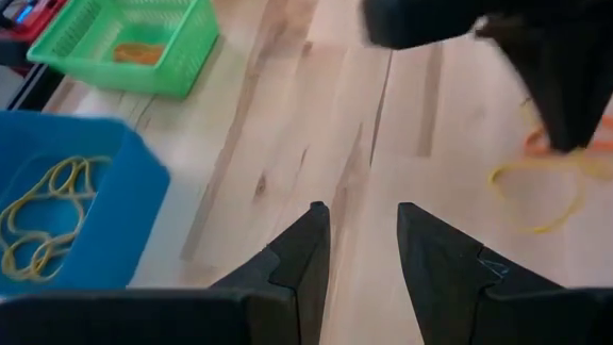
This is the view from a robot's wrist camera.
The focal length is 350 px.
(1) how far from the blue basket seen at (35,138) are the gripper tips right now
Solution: 33.7 cm
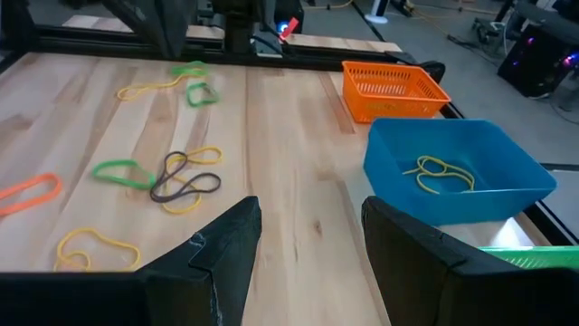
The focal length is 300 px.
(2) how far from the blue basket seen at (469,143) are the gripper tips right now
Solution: 39.7 cm
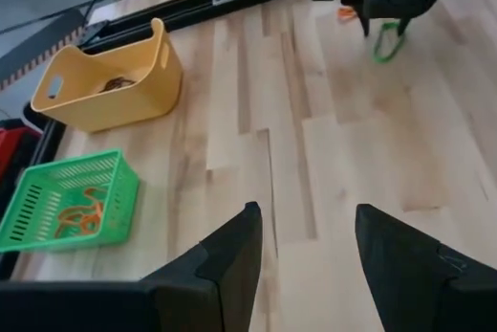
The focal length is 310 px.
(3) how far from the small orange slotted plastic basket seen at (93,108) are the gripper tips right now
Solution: 43.0 cm
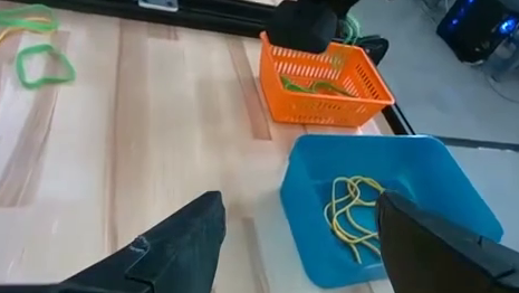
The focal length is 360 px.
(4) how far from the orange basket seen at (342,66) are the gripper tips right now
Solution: 43.2 cm
